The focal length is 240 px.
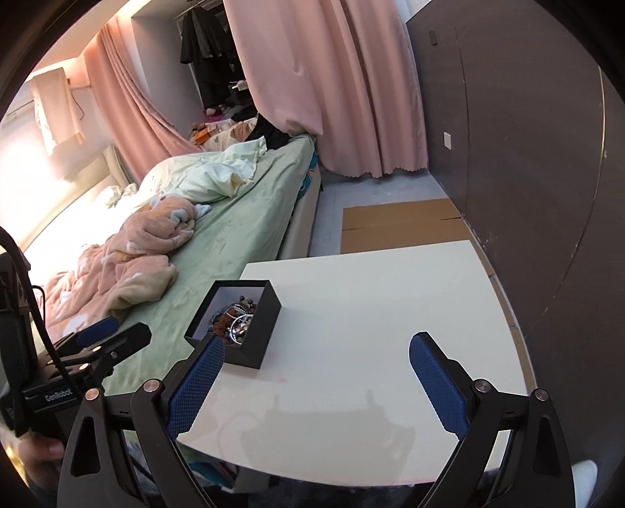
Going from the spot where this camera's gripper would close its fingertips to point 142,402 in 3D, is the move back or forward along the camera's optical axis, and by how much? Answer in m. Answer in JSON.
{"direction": "back", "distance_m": 0.074}

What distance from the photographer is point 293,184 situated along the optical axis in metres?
0.939

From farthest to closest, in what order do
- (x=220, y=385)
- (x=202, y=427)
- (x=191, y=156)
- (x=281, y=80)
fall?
1. (x=191, y=156)
2. (x=281, y=80)
3. (x=220, y=385)
4. (x=202, y=427)

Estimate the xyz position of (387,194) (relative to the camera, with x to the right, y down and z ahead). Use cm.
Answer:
(46.5, -48.1, 146.6)

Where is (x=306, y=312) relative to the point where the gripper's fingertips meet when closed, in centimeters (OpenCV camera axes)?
(-1.4, 2.9, 22.7)

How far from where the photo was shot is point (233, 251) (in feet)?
1.779

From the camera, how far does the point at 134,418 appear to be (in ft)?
0.154

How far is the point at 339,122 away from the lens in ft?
4.474

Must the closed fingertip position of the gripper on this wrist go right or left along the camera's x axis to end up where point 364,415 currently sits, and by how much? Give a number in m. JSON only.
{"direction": "right", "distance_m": 0.052}

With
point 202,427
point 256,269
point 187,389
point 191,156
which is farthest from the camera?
point 191,156

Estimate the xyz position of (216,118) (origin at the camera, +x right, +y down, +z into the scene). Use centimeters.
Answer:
(-101.7, -155.0, 198.0)

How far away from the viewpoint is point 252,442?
22.0cm

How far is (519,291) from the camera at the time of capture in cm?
60.9

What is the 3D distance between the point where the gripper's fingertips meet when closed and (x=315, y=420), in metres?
0.168

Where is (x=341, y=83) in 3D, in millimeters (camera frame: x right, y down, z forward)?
(165, -1164, 1176)

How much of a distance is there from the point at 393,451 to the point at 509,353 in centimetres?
18.0

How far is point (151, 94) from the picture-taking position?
128.2 cm

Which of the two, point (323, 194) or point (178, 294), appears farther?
point (323, 194)

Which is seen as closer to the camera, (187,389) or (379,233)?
(187,389)

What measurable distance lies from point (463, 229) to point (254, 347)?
44.91 inches

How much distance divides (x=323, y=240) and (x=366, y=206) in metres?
0.389

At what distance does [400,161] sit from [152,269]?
63.62 inches

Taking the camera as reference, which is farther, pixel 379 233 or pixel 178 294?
pixel 379 233

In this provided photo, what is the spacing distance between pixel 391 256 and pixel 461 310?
0.156 metres

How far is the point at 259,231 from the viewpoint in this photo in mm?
612

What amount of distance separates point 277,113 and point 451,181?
1108 mm

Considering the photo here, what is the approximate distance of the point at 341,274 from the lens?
0.396m
